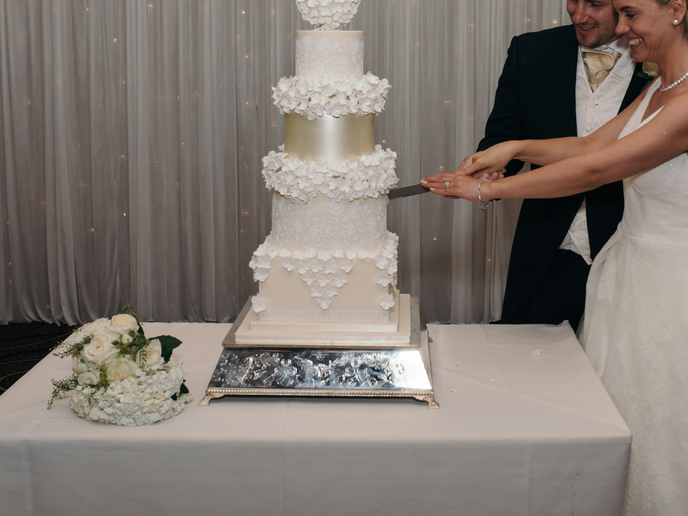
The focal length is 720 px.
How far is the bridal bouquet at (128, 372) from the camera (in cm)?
176.6
